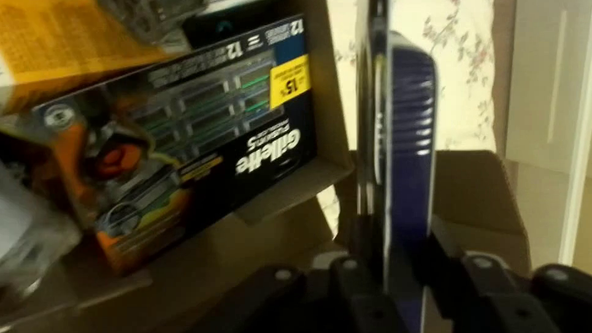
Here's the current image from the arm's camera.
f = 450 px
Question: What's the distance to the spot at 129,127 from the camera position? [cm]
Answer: Around 25.2 cm.

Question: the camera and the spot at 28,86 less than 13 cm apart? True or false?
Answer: False.

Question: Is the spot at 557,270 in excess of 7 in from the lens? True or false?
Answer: False.

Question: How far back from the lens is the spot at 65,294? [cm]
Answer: Around 24.7 cm.

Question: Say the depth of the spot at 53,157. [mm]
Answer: Around 238 mm.

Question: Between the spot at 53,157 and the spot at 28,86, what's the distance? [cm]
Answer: Around 4.2 cm.

